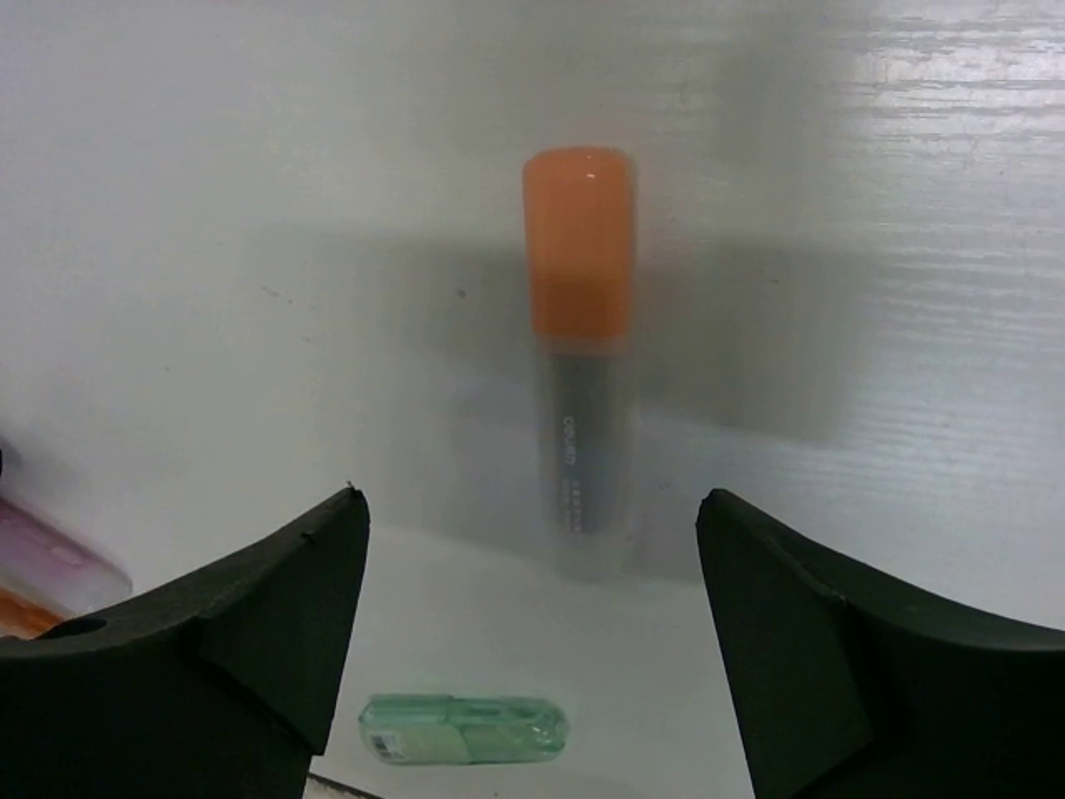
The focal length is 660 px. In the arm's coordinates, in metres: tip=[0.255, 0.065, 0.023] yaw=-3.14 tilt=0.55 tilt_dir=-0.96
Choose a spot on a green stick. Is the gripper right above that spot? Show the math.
Green stick: at (465, 731)
Going straight down, the gripper lands at: (572, 443)
Gap right in the image: about -0.038 m
Gap up in the image: about -0.122 m
Image right, in the arm's axes = (cos(yaw), sin(yaw)) = (cos(-3.14), sin(-3.14)) = (-1.000, -0.002)
Image up, in the arm's axes = (-sin(yaw), cos(yaw)) = (0.002, -1.000)
Move = gap right * image right + gap up * image up = -0.038 * (-1.000, -0.002) + (-0.122) * (0.002, -1.000) = (0.038, 0.122) m
Goal = tip + move = (0.255, 0.065) + (0.038, 0.122) = (0.293, 0.187) m
Length of the move = sqrt(0.038^2 + 0.122^2) = 0.128 m
Lined up (within 0.02 m)? 0.128 >= 0.02, so no
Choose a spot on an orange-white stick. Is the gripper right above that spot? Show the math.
Orange-white stick: at (579, 357)
Going straight down, the gripper lands at: (572, 443)
Gap right in the image: about 0.003 m
Gap up in the image: about 0.026 m
Image right, in the arm's axes = (cos(yaw), sin(yaw)) = (cos(-3.14), sin(-3.14)) = (-1.000, -0.002)
Image up, in the arm's axes = (-sin(yaw), cos(yaw)) = (0.002, -1.000)
Move = gap right * image right + gap up * image up = 0.003 * (-1.000, -0.002) + 0.026 * (0.002, -1.000) = (-0.003, -0.026) m
Goal = tip + move = (0.255, 0.065) + (-0.003, -0.026) = (0.252, 0.039) m
Length of the move = sqrt((-0.003)^2 + (-0.026)^2) = 0.026 m
Lined up (within 0.02 m)? 0.026 >= 0.02, so no
